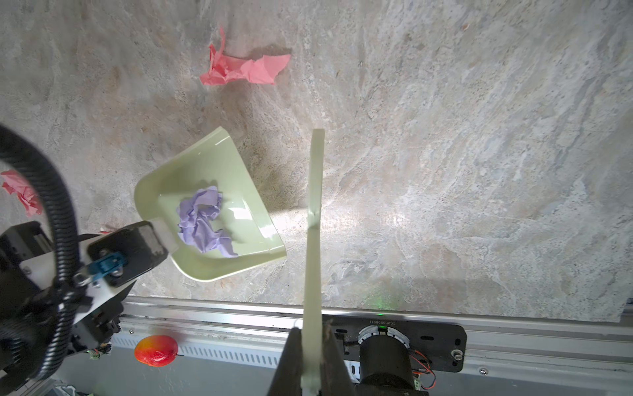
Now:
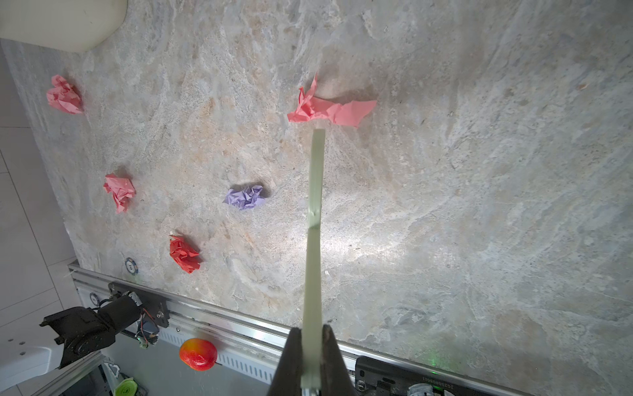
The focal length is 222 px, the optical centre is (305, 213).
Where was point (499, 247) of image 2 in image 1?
[417, 189]
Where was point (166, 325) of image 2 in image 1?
[117, 330]
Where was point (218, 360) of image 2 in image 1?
[179, 352]
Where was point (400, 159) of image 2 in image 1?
[322, 116]
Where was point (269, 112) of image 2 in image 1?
[184, 78]
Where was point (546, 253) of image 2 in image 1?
[453, 188]
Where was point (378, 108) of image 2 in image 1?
[294, 63]
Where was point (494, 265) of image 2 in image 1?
[415, 206]
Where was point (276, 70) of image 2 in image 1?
[183, 28]
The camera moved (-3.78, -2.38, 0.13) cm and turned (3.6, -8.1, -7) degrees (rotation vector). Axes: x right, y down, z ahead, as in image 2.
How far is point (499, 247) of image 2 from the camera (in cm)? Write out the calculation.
Match in image 1: (417, 189)
Lens distortion: small
Corrected for the turn = (417, 189) rotated by (-3.6, 8.1, 7) degrees = (461, 219)
Parallax in x = 461 - 499 = -38 px
Pixels from centre = 461 - 305 = 156 px
Depth = (focal length · move right - pixels from centre · move ahead) / parallax = (222 · (-3.78) - 156 · 0.13) / (-38) = (-839.16 - 20.28) / (-38) = -859.44 / (-38) = 22.6 cm
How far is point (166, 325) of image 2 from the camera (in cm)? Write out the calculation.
Match in image 1: (117, 330)
Lens distortion: small, but non-square pixels can throw off triangulation
Depth ≈ 48.9 cm
